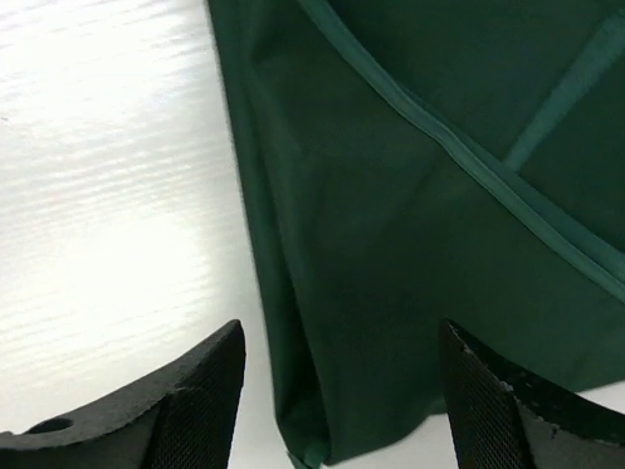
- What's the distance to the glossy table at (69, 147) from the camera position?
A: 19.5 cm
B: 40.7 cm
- A
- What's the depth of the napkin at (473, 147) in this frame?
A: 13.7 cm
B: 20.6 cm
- B
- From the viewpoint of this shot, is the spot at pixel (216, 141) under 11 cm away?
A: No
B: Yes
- A
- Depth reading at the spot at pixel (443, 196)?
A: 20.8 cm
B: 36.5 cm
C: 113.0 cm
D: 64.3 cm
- A
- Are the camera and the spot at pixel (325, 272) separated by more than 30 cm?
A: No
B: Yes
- A
